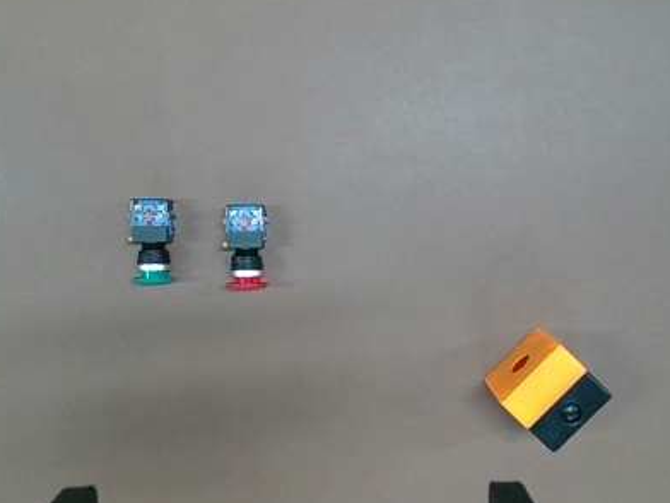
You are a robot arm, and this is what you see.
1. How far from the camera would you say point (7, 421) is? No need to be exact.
Approximately 66 cm
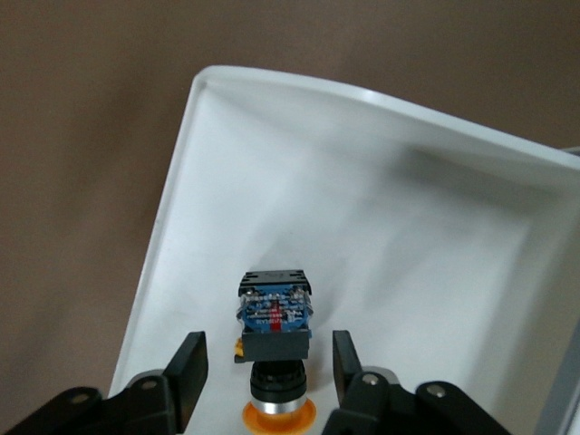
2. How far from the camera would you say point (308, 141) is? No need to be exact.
Approximately 21 cm
